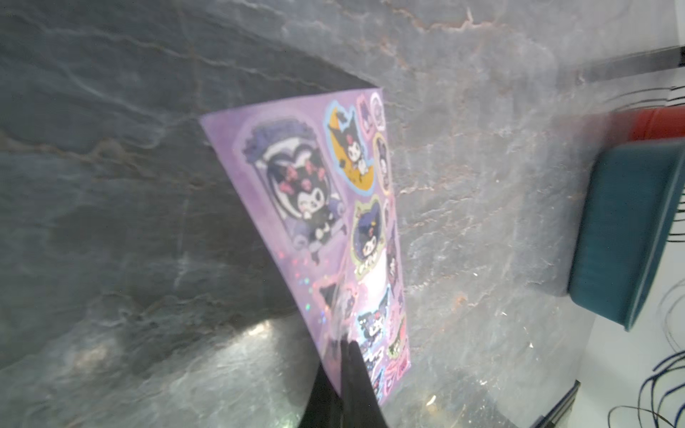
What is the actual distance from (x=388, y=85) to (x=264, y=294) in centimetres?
10.3

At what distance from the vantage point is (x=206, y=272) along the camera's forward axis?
8.4 cm

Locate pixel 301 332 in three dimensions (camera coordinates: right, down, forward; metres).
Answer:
(-0.018, 0.051, 0.113)

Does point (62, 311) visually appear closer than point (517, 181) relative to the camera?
Yes

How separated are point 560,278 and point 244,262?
0.430m

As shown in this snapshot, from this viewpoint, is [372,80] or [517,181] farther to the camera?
[517,181]

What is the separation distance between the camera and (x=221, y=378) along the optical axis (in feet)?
0.313

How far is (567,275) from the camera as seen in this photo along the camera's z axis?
1.148 feet

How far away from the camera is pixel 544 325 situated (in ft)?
1.114

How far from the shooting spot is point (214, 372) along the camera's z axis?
93mm

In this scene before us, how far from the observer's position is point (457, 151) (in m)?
0.151

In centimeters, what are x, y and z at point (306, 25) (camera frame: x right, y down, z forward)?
(-1.2, -6.5, 8.7)

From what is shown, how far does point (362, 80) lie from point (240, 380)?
13.0 centimetres

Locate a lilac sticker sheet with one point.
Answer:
(308, 207)

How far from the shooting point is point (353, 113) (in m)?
0.098

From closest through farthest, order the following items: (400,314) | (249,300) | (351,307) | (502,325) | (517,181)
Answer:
(249,300) < (351,307) < (400,314) < (517,181) < (502,325)

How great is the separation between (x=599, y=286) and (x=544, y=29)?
0.331 metres

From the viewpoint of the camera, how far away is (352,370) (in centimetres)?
7.5
